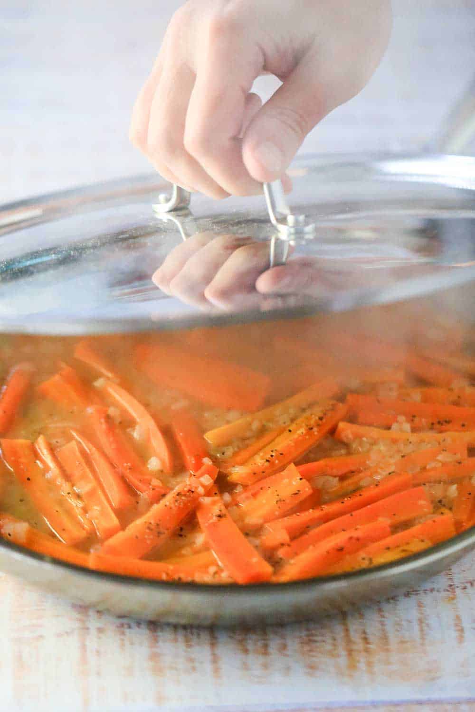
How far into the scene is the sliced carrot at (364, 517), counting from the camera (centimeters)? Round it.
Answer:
Roughly 46 centimeters.
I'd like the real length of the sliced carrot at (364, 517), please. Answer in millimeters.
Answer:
Around 70 millimeters long.
